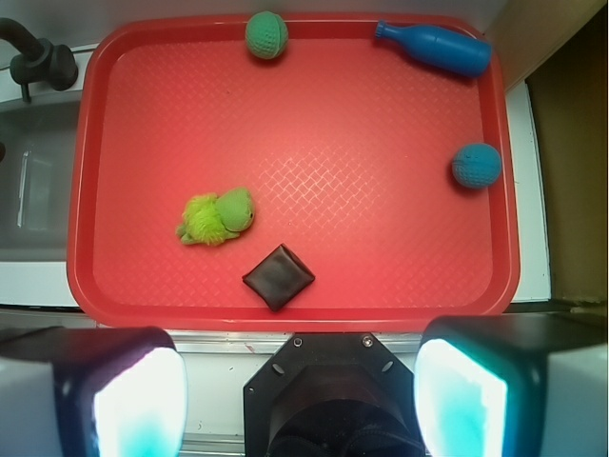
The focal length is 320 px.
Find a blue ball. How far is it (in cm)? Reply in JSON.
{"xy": [476, 166], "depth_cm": 26.1}
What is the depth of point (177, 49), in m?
0.309
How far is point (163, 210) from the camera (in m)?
0.293
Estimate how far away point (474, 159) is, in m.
0.262
